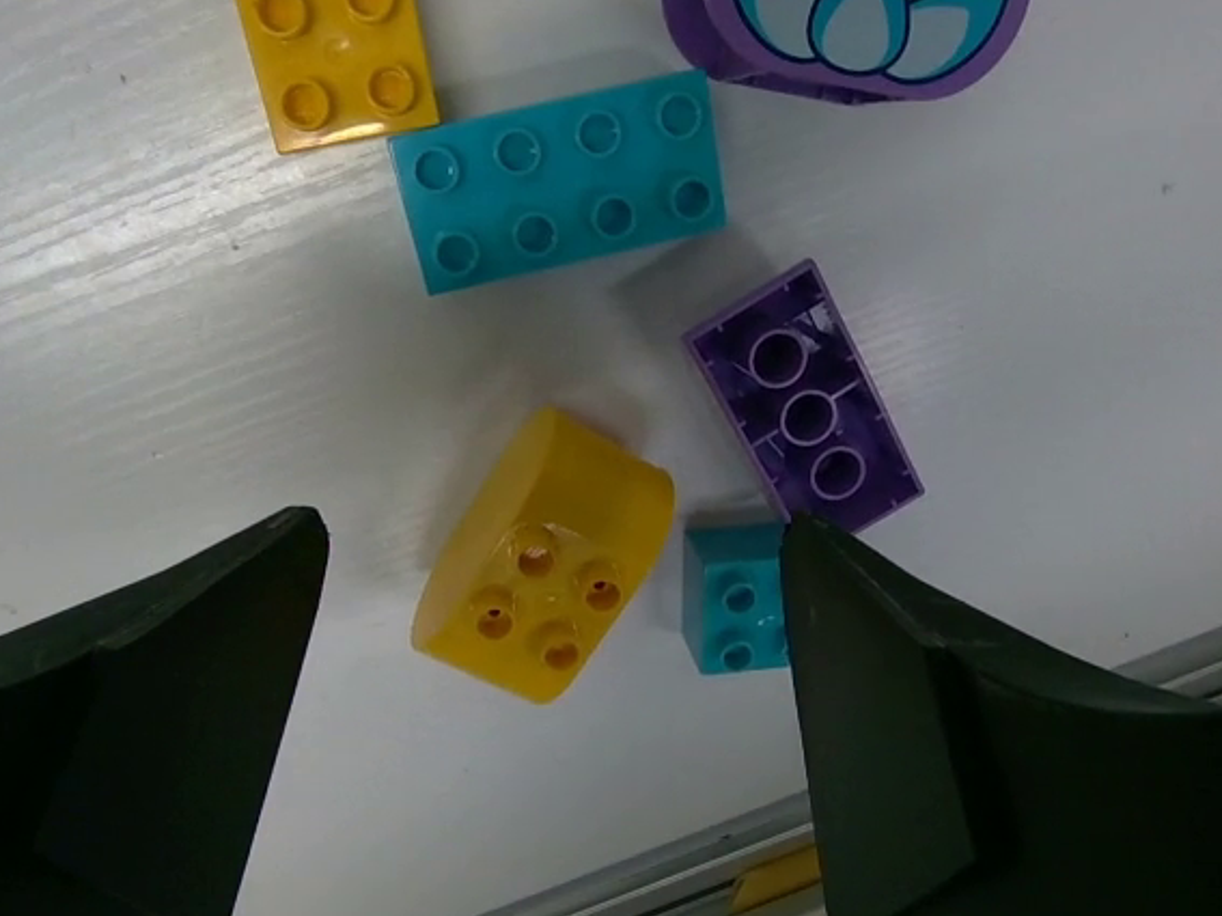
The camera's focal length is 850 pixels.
Question: If you number the objects in this photo along a horizontal line so that the purple lego seen at [781, 365] gets a smaller number than the yellow brick seen at [557, 542], do you start counting from the left or right?
Answer: right

Question: Which appears later when sweeping across the photo from right to left, the yellow brick seen at [557, 542] or the purple lego seen at [781, 365]?
Answer: the yellow brick

